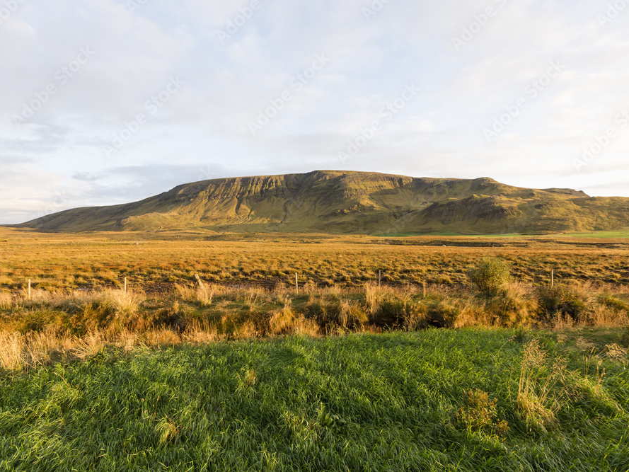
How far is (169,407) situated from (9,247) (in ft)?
238

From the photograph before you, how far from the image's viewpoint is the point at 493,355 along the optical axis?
6361 millimetres

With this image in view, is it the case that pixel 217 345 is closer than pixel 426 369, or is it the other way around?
pixel 426 369

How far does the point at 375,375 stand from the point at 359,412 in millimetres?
1046

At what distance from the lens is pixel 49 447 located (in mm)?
4005

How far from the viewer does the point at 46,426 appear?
4.46 meters

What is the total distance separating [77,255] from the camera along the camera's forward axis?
3831cm

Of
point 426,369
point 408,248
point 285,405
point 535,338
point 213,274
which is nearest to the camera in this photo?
point 285,405

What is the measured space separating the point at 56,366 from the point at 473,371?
348 inches

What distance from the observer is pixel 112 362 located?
6.60m

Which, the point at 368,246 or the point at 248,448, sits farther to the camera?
the point at 368,246

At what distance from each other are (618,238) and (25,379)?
338 ft

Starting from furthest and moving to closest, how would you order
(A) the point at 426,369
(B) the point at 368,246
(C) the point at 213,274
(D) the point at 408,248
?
(B) the point at 368,246, (D) the point at 408,248, (C) the point at 213,274, (A) the point at 426,369

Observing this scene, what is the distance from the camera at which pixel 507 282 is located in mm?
13409

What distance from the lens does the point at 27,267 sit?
2640cm

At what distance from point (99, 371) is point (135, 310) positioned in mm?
5187

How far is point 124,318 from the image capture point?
10.3 m

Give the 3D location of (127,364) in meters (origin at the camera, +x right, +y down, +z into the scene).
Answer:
(-4.25, 2.94, 6.49)

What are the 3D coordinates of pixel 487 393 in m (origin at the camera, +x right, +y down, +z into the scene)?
(3.01, 2.75, 4.55)

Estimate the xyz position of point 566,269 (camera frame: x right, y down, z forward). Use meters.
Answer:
(23.57, 3.23, 24.10)

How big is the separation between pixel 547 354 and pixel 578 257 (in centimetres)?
3486

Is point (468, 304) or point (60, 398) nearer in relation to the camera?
point (60, 398)

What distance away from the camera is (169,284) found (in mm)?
20802
